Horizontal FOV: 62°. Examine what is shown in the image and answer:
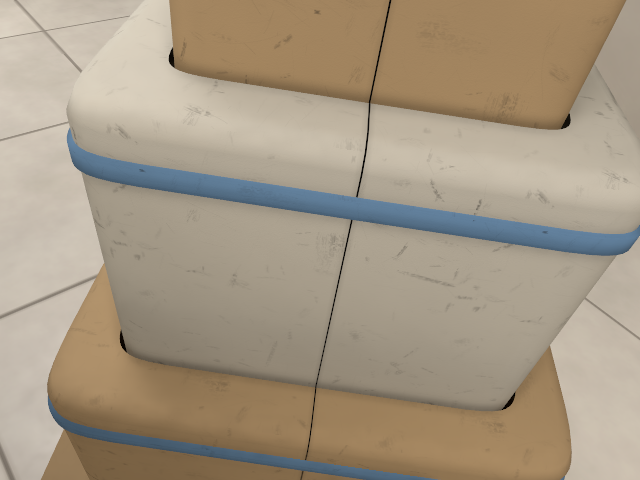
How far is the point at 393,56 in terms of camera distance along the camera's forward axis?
0.216 metres

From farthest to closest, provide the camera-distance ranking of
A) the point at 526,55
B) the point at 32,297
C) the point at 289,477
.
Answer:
the point at 32,297
the point at 289,477
the point at 526,55

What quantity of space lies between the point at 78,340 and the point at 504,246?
259mm

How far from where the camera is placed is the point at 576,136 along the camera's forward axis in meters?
0.230

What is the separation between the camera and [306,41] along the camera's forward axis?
215 millimetres

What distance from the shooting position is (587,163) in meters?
0.216

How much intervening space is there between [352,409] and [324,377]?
2.5 cm

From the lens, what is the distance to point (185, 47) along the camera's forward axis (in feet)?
0.735

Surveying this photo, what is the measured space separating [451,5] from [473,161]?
59mm

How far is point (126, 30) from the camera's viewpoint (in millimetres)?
253

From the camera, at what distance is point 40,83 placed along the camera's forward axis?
4.598 feet

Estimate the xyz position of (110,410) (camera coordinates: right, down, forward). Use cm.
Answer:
(-12.1, 9.9, 30.6)

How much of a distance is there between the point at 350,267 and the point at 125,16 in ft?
5.871

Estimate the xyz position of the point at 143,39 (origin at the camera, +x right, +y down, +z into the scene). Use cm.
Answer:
(-8.2, -9.3, 24.6)

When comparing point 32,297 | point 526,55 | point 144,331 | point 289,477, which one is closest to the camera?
point 526,55

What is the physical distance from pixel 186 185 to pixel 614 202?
0.574 feet

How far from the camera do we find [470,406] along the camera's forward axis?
330mm

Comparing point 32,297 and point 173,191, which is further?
point 32,297

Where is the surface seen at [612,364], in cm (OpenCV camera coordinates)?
(53.6, 22.8, 97.1)

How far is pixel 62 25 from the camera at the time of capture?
1.645m

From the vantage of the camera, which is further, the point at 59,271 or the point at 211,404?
the point at 59,271

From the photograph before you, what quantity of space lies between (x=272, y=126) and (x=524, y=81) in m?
0.105

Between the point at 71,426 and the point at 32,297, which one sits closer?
the point at 71,426
